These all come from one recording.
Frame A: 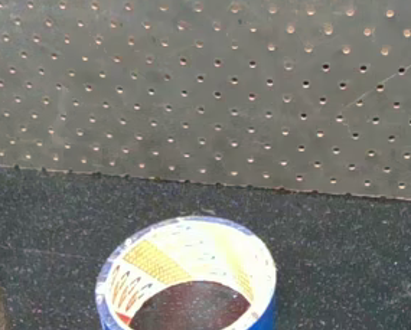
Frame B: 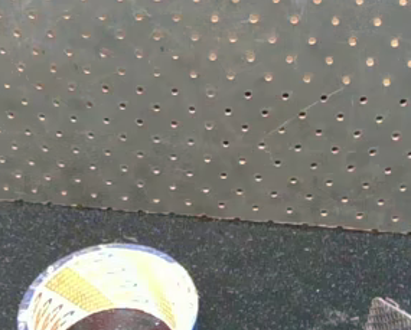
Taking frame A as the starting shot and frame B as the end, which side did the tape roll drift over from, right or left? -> right
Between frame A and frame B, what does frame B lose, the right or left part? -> left
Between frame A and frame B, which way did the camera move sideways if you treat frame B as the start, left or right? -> left
